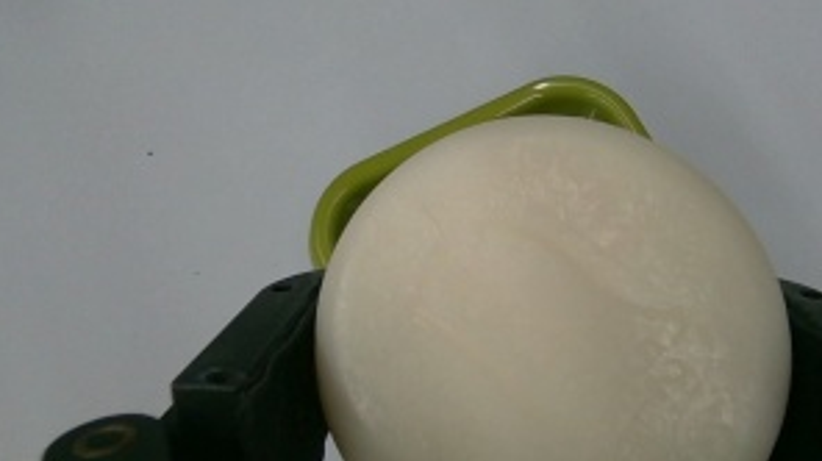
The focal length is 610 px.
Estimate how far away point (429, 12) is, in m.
0.21
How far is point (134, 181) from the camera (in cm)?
19.9
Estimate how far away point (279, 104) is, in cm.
20.5
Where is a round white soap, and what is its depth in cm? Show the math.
Location: (554, 326)
Opposite edges: (317, 354), (787, 354)
Size in the image = 787 - 317 = 470 px
Real size ≈ 5.9 cm
Distance from the camera = focal length · real size / size in the image = 610 · 5.9 / 470 = 7.7 cm
